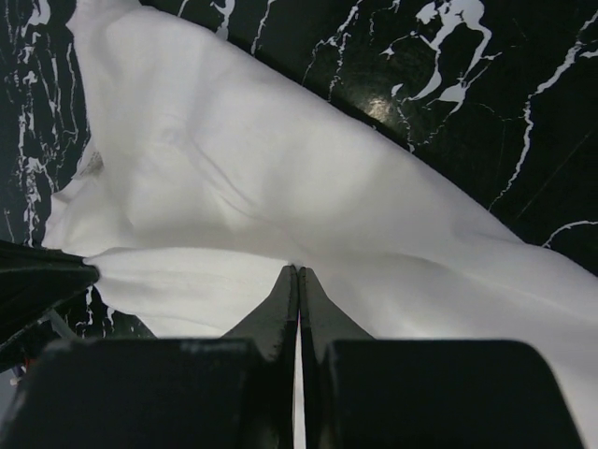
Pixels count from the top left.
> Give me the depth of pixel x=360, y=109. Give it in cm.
17.0 cm
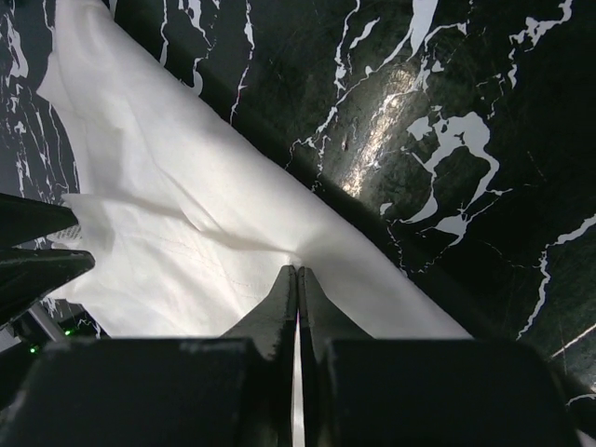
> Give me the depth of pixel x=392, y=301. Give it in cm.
13.7 cm
